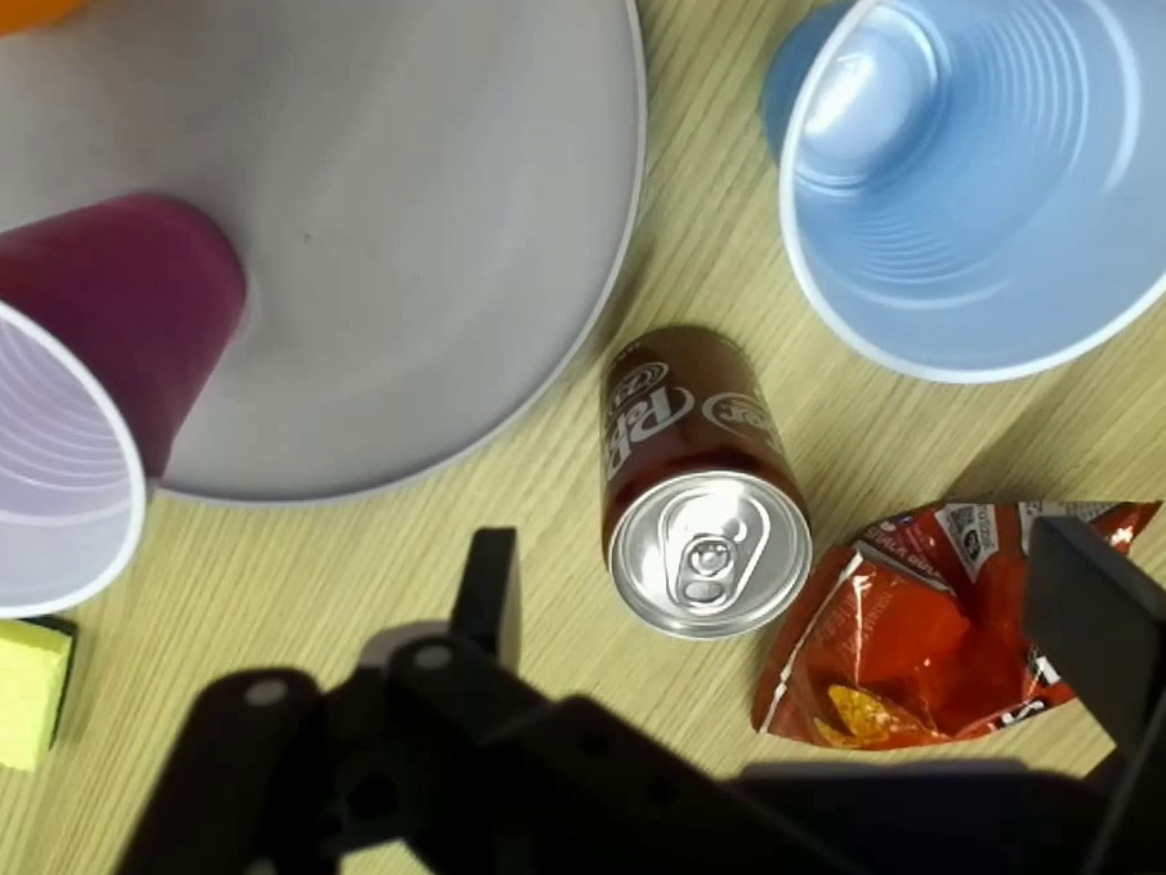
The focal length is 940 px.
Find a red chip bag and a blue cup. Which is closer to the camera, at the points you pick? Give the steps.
Red chip bag: at (905, 668), depth ~ 33.4 cm
Blue cup: at (1008, 133), depth ~ 26.3 cm
Compare the depths: 26.3 < 33.4
Answer: blue cup
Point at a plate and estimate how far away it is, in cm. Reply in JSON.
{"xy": [401, 137], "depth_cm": 29.9}
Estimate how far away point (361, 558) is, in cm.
37.6
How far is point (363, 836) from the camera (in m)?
0.118
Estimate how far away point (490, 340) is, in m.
0.329
